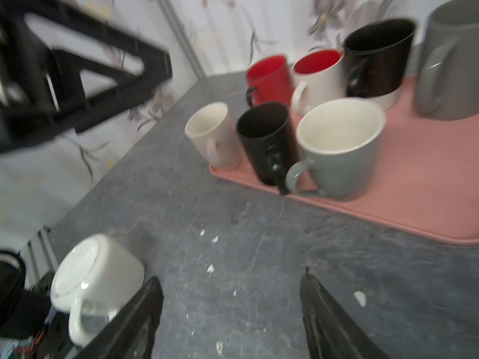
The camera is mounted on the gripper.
1. In this photo, which way must the grey mug at (466, 45) travel vertically to reach the black mug at (258, 124): up or down?
Down
2. Is the white mug at (99, 277) more than 100 millimeters distant from the gripper fingertips along a straight line?
Yes
3. Going by the photo, to move the white mug at (99, 277) to where the grey mug at (466, 45) is, would you go right or left?
Right
